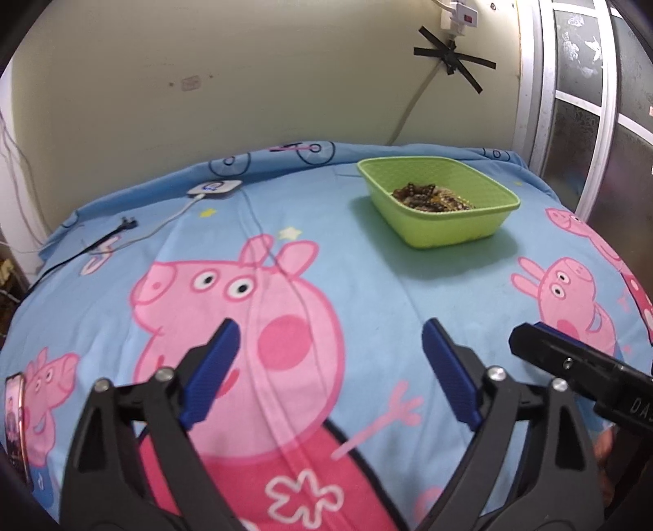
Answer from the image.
* **depth excess of point column 185, row 128 over point column 493, row 255:** 11.9 cm.
* **farther of point column 162, row 348 and point column 268, row 419:** Point column 162, row 348.
* **point column 227, row 305 distance from viewpoint:** 20.7 cm.
* **straight-line distance point column 227, row 305 to point column 387, row 137:** 43.5 cm.
